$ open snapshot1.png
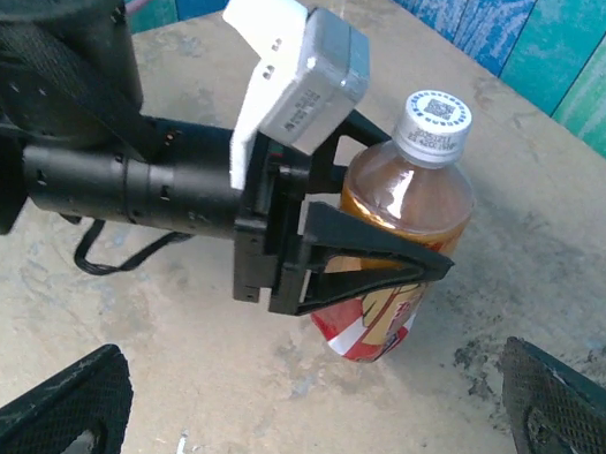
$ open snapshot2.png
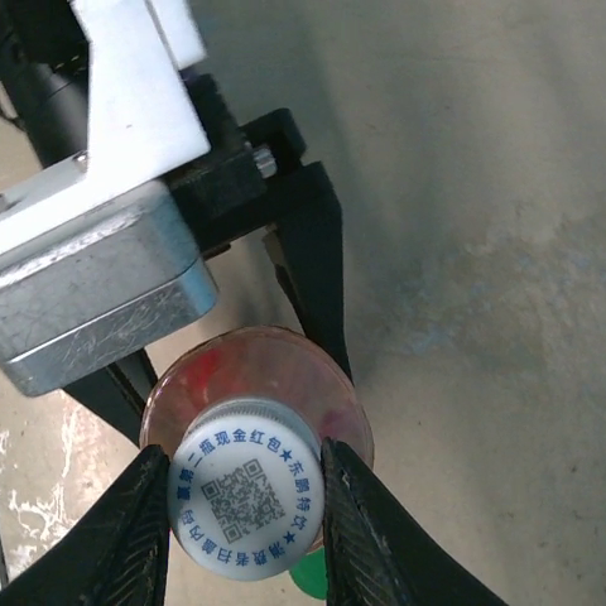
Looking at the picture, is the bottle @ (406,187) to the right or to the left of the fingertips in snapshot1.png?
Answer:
right
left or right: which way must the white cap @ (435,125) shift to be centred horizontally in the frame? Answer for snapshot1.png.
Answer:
left
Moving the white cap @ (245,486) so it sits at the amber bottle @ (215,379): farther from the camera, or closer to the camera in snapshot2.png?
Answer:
farther
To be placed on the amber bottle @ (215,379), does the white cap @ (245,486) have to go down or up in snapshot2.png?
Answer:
up
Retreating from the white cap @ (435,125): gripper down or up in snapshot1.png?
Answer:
down
